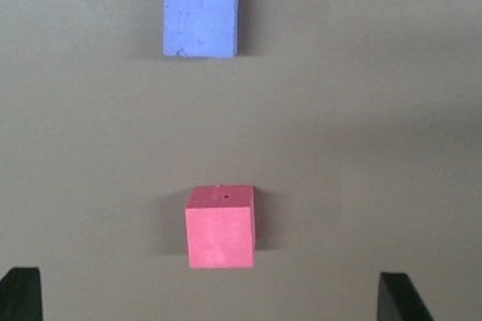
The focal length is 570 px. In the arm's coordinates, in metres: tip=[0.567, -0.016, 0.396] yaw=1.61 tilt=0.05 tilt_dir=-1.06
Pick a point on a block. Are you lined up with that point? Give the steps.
Block: pixel (220, 211)
Spot straight below the gripper: (256, 106)
Offset right in the image ≈ -0.033 m
Offset up in the image ≈ -0.089 m
Image right, in the arm's axes = (cos(yaw), sin(yaw)) = (cos(1.61), sin(1.61)) = (-0.039, 0.999)
Image up, in the arm's axes = (-sin(yaw), cos(yaw)) = (-0.999, -0.039)
Move = offset right × image right + offset up × image up = -0.033 × (-0.039, 0.999) + (-0.089) × (-0.999, -0.039) = (0.090, -0.029) m
Target = tip + move = (0.567, -0.016) + (0.090, -0.029) = (0.657, -0.045) m
Distance to move = √(0.090² + (-0.029)²) = 0.095 m
Lined up (within 0.02 m)? 0.095 ≥ 0.02, so no
